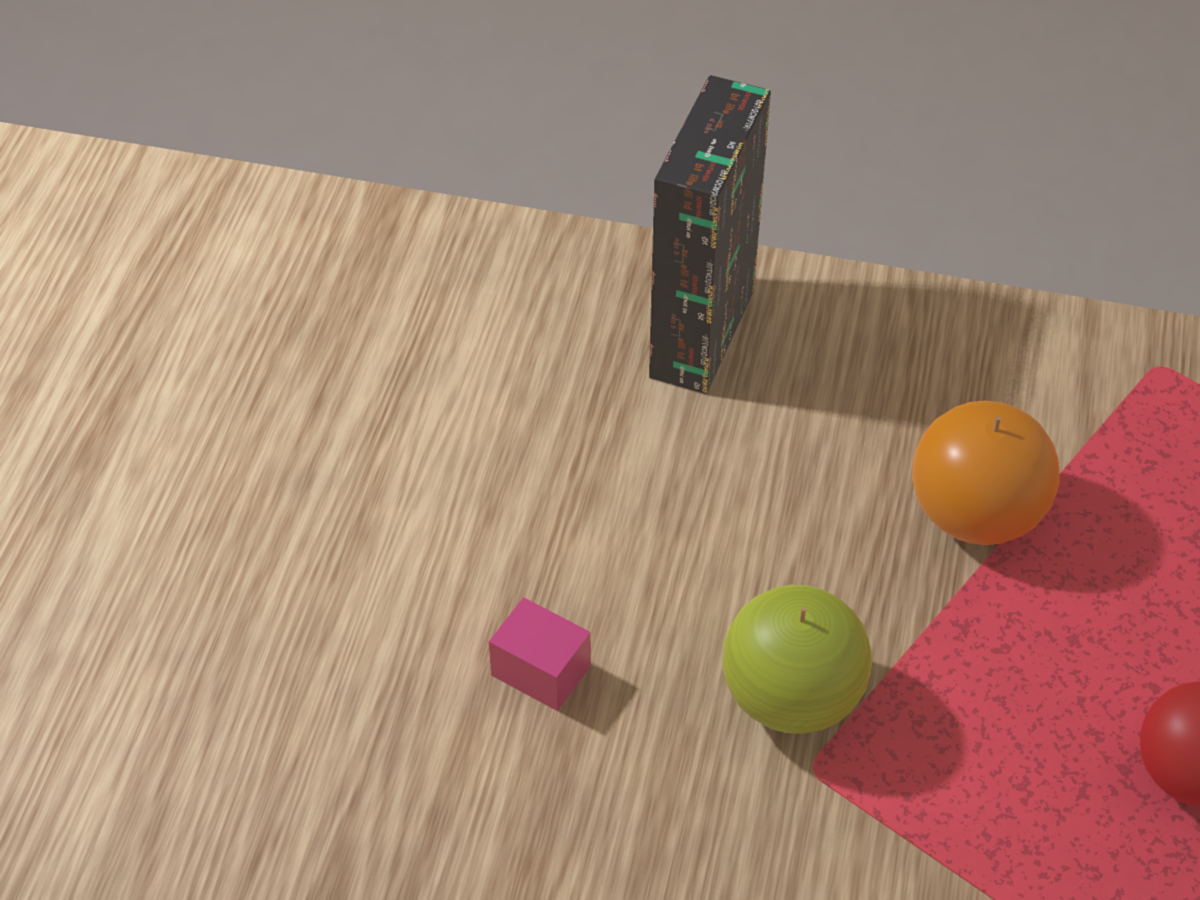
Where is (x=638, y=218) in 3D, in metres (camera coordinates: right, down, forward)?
(0.049, -0.294, 2.572)

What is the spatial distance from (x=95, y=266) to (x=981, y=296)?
555 mm

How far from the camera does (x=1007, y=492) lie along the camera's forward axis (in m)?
1.082

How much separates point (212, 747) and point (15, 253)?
0.397 metres

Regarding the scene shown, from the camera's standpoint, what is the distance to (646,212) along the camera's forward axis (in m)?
2.579

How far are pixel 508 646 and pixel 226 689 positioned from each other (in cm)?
15.5

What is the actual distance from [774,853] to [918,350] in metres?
0.354

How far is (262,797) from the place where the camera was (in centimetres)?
103.7

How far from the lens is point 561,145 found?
265.8 cm

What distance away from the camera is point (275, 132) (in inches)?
105.28

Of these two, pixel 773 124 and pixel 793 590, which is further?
pixel 773 124

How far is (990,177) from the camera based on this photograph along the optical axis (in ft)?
8.592

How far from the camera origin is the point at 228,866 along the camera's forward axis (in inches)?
39.85

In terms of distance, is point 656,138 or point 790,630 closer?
point 790,630

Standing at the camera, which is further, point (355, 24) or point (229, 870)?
point (355, 24)

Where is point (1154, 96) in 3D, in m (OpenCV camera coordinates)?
(0.745, -0.475, 2.717)

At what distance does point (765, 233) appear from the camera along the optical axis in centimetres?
255.5

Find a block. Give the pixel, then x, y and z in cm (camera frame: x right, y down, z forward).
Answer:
(540, 653), at (-3.1, 10.6, 105.2)
